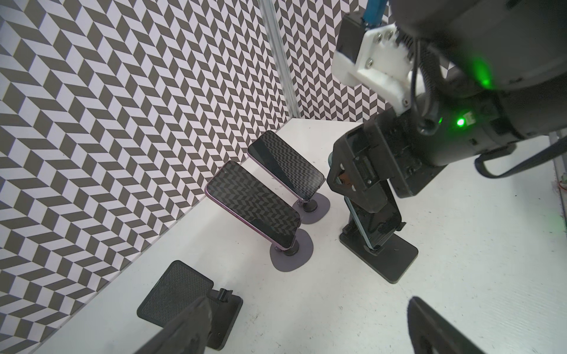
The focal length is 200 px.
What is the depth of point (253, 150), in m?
0.365
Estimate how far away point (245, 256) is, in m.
0.388
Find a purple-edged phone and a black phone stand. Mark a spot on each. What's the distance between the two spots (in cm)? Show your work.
Purple-edged phone: at (235, 189), depth ≈ 28.7 cm
Black phone stand: at (390, 260), depth ≈ 31.3 cm
Offset in the image plane ≈ 25.6 cm
Depth offset = 31.3 − 28.7 = 2.6 cm
Total distance = √(offset in the image plane² + depth offset²) = √(25.6² + 2.6²) = 25.7 cm
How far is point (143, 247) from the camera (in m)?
0.485
